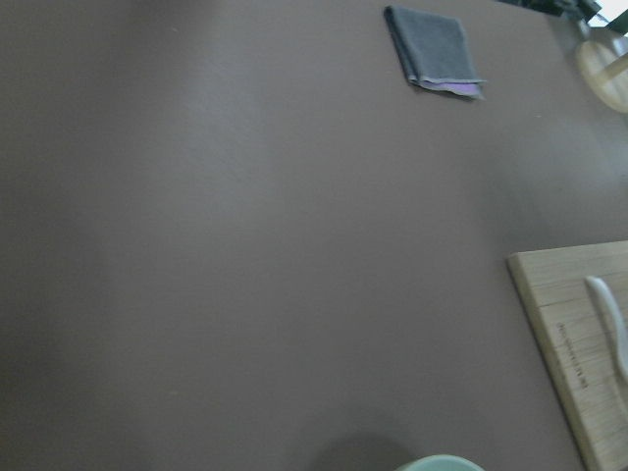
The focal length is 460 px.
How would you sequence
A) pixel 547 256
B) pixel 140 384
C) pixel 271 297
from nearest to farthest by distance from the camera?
pixel 140 384 → pixel 271 297 → pixel 547 256

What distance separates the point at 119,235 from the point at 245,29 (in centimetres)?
26.4

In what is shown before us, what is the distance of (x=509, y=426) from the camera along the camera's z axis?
0.438 meters

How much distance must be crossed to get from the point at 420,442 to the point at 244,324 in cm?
18.3

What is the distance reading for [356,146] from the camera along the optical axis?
483 millimetres

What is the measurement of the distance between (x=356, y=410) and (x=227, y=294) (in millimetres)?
142

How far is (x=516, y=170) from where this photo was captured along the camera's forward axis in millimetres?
595

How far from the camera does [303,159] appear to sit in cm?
44.6

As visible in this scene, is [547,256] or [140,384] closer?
[140,384]

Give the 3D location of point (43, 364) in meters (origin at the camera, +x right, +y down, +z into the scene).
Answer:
(-0.173, 0.081, 0.291)

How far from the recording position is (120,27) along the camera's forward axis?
40.8 centimetres

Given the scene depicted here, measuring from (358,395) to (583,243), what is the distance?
406mm

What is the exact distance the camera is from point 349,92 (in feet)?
1.671

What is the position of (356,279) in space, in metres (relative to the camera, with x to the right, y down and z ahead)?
(0.039, 0.038, 0.422)

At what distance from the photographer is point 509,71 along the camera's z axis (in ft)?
2.231

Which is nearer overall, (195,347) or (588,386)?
(195,347)

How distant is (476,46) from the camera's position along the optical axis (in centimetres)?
66.4

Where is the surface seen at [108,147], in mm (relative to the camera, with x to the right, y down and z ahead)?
(-164, -72, 362)

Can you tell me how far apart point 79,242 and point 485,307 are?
0.386 metres

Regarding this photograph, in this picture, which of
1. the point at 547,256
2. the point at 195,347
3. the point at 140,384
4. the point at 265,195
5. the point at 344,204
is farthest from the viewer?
the point at 547,256

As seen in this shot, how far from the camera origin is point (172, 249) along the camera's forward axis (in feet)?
1.166

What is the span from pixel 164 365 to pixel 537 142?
1.875 feet
